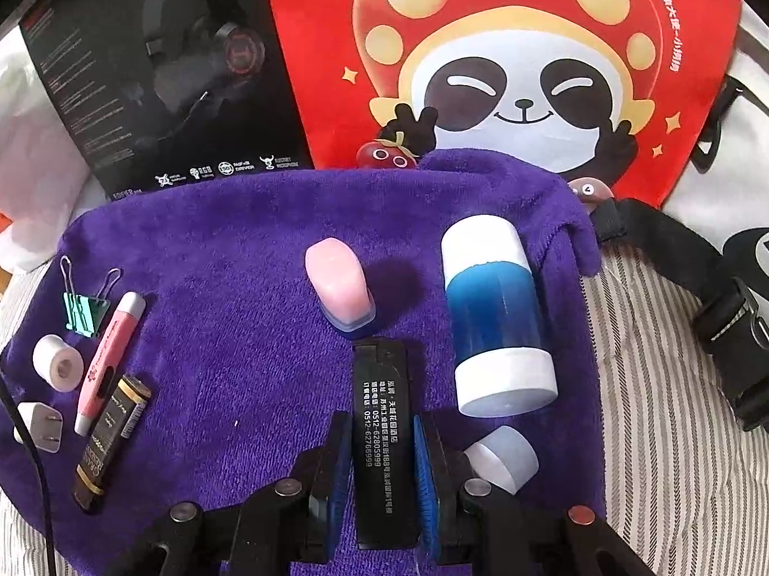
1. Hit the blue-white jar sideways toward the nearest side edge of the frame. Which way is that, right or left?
Right.
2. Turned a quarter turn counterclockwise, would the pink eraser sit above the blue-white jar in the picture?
No.
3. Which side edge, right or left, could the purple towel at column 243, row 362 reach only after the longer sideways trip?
Right.
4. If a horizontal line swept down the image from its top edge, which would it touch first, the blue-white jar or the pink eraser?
The pink eraser.
